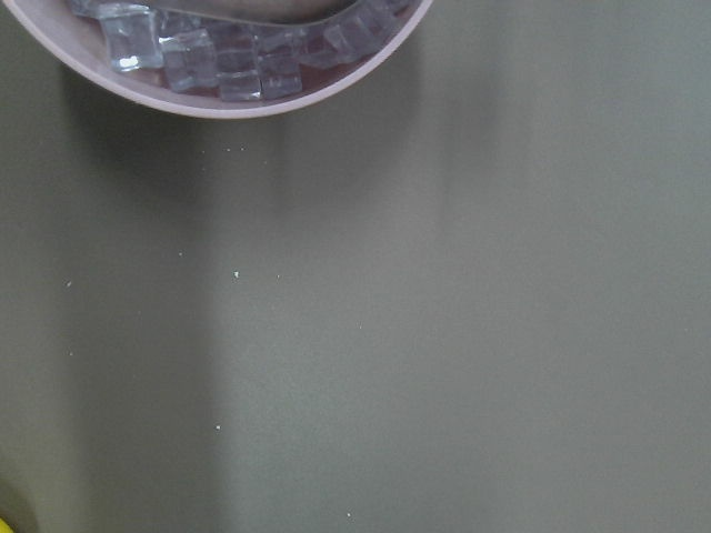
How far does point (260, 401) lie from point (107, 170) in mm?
166

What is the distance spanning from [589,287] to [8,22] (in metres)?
0.38

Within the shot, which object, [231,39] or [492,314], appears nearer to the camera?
[231,39]

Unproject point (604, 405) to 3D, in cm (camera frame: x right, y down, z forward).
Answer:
(16.7, 9.5, 34.5)

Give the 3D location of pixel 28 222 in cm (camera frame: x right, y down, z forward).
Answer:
(-19.1, -2.5, 29.8)

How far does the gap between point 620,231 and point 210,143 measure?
10.26 inches

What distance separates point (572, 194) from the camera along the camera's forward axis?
32.3cm

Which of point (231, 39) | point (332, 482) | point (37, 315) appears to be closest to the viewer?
point (231, 39)

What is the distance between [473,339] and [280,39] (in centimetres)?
21.0

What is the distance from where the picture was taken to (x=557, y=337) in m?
0.34

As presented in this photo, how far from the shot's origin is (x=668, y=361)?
344 mm

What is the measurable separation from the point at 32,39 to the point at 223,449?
26.5 centimetres

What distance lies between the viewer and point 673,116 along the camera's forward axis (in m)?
0.32

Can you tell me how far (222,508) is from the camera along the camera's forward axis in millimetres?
333

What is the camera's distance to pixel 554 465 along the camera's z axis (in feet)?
1.14

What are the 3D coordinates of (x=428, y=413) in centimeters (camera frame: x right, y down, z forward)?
(4.7, 9.7, 33.6)

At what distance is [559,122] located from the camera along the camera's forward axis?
1.035 feet

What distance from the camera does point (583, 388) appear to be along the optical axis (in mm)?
342

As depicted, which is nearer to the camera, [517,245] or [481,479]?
[517,245]

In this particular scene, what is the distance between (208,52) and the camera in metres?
0.25

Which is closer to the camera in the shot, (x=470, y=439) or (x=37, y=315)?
(x=37, y=315)

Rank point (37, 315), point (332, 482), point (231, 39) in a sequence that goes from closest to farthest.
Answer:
1. point (231, 39)
2. point (37, 315)
3. point (332, 482)

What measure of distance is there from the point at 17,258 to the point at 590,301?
0.35 metres
